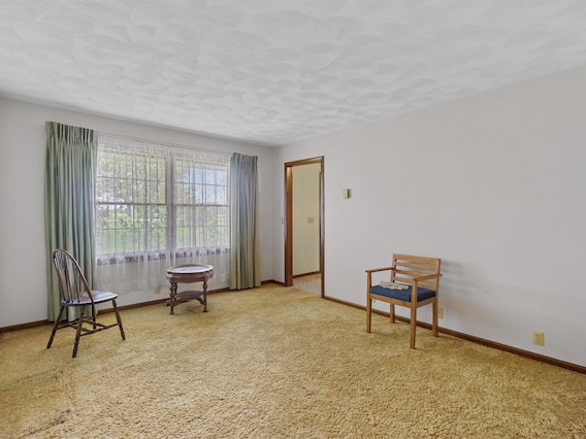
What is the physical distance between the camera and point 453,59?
7.87ft

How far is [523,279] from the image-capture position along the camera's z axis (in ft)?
9.19

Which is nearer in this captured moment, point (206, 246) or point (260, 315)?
point (260, 315)

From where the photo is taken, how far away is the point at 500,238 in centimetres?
293

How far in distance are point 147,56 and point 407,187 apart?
2.90 m

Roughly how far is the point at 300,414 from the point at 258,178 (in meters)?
4.03

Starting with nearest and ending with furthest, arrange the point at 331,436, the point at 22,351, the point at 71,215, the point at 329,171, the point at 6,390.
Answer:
the point at 331,436 < the point at 6,390 < the point at 22,351 < the point at 71,215 < the point at 329,171

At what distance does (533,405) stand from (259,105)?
3462mm

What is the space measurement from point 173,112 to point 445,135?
3072 millimetres

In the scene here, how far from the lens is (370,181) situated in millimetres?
4058

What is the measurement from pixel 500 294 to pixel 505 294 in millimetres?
35

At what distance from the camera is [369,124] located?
13.3 feet

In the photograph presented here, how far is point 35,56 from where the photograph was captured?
240 centimetres

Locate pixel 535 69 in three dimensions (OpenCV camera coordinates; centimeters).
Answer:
(198, -122, 255)

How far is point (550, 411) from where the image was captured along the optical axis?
2.00 meters

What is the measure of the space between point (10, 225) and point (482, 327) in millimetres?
4961

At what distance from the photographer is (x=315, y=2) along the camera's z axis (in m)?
1.77

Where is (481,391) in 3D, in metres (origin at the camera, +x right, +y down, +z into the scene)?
(1.34, 1.22, 2.23)

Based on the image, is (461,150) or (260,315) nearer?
(461,150)

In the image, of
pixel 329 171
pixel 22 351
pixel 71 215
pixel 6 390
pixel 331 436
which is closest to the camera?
pixel 331 436

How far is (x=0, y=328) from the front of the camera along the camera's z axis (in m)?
3.27

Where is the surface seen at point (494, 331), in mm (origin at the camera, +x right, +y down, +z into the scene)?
(1923, 1066, 2976)
